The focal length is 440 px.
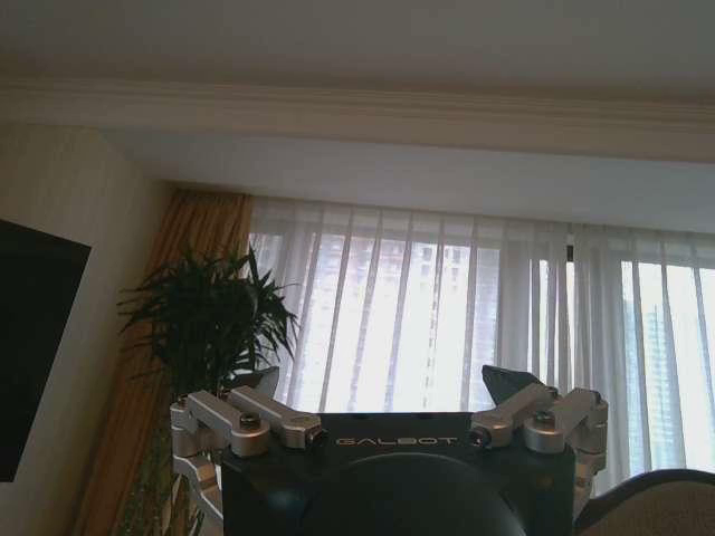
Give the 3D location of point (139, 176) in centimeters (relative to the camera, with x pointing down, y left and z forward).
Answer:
(-54.3, 125.0, 248.1)

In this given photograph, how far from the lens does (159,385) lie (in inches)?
95.51

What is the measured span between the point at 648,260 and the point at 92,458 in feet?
10.917

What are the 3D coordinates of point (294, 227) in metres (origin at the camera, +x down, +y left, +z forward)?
(-0.292, 0.419, 2.831)

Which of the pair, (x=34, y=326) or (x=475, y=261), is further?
(x=475, y=261)

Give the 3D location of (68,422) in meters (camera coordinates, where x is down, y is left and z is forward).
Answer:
(0.748, 1.450, 2.174)

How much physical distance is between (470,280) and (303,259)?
40.48 inches

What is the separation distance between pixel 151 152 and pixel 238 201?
0.600m

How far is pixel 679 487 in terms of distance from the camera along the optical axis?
5.329 feet

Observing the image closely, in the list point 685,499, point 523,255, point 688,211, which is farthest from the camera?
point 523,255

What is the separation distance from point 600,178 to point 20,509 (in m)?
2.996

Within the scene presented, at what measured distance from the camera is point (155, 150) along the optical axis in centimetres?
225.4

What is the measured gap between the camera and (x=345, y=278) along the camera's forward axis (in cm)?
267.5

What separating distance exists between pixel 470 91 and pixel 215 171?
55.19 inches

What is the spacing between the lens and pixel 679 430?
7.399ft

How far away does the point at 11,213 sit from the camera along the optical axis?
200.1 centimetres

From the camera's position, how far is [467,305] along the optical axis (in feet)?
8.367

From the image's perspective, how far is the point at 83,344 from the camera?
2.215 metres

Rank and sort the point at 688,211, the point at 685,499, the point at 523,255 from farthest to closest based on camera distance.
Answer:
1. the point at 523,255
2. the point at 688,211
3. the point at 685,499

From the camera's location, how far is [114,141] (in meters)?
2.209

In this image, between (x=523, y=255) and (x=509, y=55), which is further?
(x=523, y=255)

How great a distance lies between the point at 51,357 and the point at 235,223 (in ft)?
4.105

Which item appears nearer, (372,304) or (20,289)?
(20,289)
